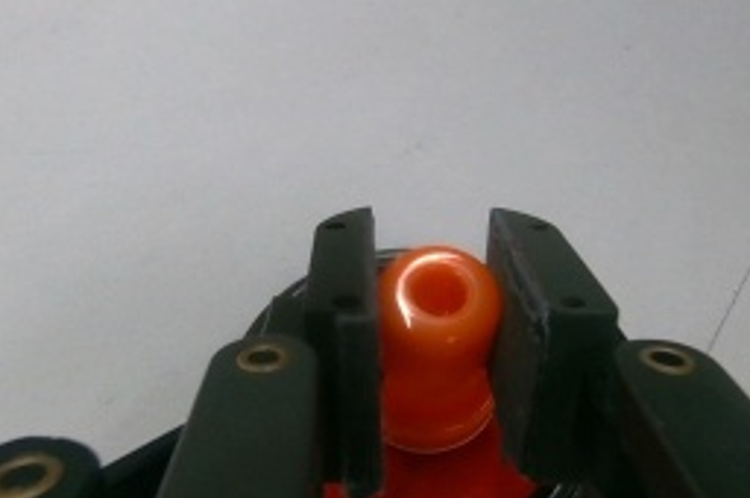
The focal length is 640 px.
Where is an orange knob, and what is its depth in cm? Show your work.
Pixel: (440, 306)
Edges: (439, 247), (439, 449)
Size in pixels = 449 − 247 = 202 px
Real size ≈ 3.2 cm
Distance = focal length × real size ÷ size in pixels = 640 × 3.2 ÷ 202 = 10.1 cm
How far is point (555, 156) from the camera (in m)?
0.168
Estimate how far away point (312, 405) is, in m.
0.066
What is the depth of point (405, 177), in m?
0.163
